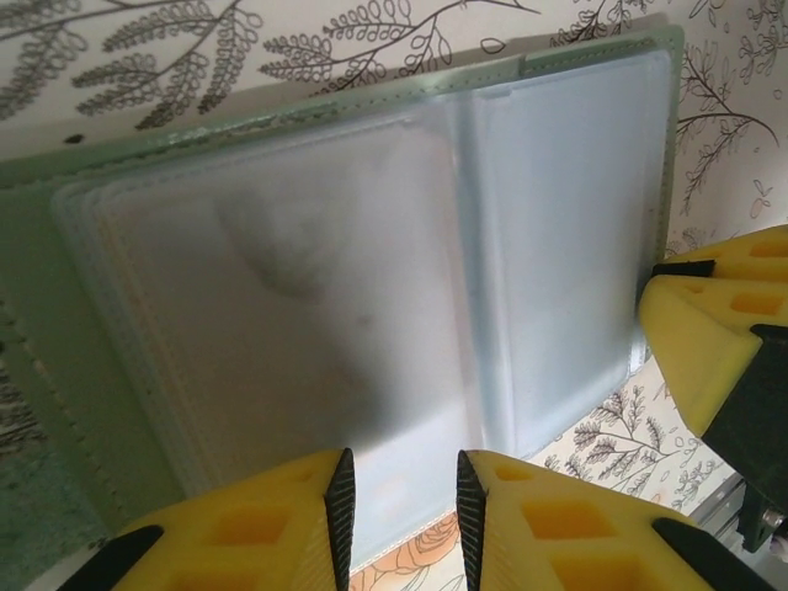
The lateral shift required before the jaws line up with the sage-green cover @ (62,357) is 54 mm to the left.
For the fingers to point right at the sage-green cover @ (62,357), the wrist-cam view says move up.
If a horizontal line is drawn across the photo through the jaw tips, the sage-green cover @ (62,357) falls above it.
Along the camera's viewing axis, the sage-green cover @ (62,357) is 73 mm out.
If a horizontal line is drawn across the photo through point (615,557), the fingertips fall above it.
